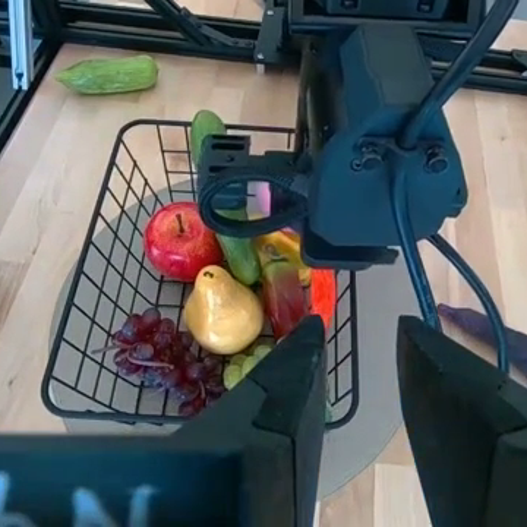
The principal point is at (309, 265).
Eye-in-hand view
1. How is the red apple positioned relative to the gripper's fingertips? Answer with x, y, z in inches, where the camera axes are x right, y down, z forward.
(-5.1, -1.2, 13.6)
